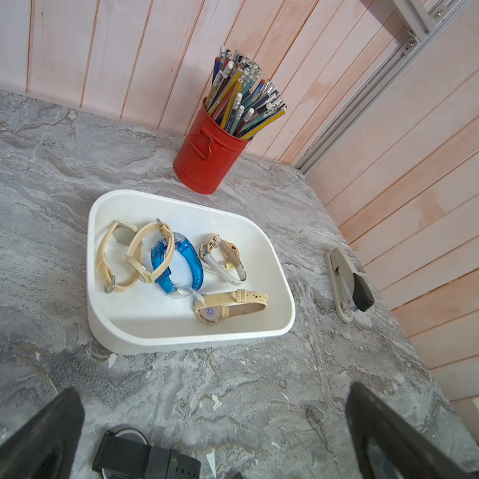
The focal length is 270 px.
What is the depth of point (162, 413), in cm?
25.4
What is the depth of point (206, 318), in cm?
32.4
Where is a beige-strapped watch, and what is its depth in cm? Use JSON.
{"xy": [102, 266], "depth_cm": 27.8}
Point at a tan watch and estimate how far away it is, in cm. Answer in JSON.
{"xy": [235, 303], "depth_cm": 31.0}
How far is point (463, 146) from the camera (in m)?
0.558
